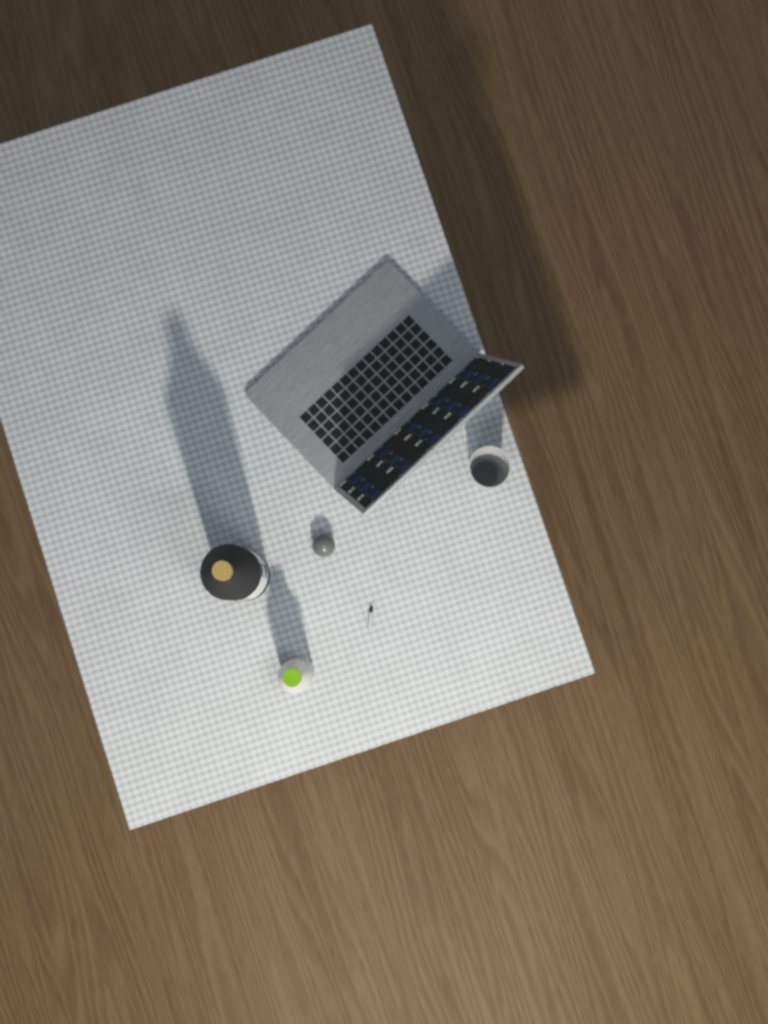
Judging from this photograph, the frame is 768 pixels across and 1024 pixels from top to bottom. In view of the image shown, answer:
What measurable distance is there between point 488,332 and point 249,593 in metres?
1.15

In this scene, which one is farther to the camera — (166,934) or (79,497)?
(166,934)

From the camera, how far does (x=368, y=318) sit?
2230 millimetres

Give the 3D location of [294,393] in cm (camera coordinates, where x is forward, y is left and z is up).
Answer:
(222.1, 15.6, 20.7)

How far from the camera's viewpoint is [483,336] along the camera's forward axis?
2.92 meters

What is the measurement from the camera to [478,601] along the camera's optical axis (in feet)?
7.24

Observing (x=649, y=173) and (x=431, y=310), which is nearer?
(x=431, y=310)

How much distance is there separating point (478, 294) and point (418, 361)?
0.76 metres

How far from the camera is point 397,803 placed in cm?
284.3

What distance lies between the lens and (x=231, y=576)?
1.92 metres

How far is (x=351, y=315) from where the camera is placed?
2231 mm

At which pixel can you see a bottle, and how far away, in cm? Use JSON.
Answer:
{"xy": [234, 573], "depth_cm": 192.5}

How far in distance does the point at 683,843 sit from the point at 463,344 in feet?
4.30

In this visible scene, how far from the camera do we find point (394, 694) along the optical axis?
2.19 metres

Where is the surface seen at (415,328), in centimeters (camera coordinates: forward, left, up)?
(222.8, -5.5, 32.2)

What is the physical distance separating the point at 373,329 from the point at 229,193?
1.170 ft

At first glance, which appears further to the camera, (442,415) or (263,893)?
(263,893)

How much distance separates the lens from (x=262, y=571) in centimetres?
207.5
